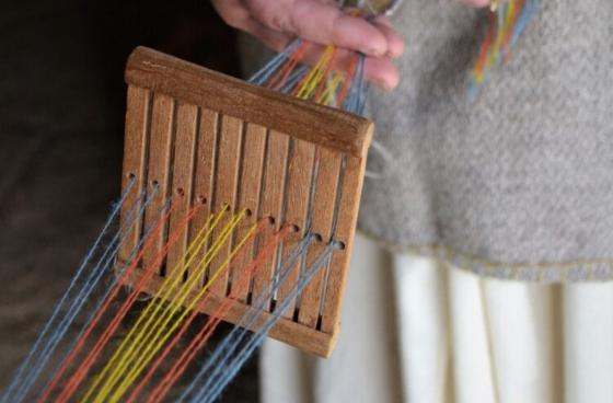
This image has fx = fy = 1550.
### Of the carved wooden edge at (247, 101) and point (606, 173), which one is farther from the camera? Answer in a sentence.
That's point (606, 173).

### Depth reading at the wooden rigid heddle at (250, 179)? Answer in a sentence.
The camera is 738 mm from the wooden rigid heddle at (250, 179).

### How far back from the lens is point (157, 269)? Answer in a sentence.
It's about 772 mm away.

### How far is point (142, 283) from me, looking through this camera? Tell me briefly.
759 mm, roughly.

### distance camera point (163, 91)
Tell me briefly.
738 mm or so.

### How far are the carved wooden edge at (247, 101) and the wooden rigid heddle at (250, 179) from each other? Answer in a sentence.
I'd say 42 mm.

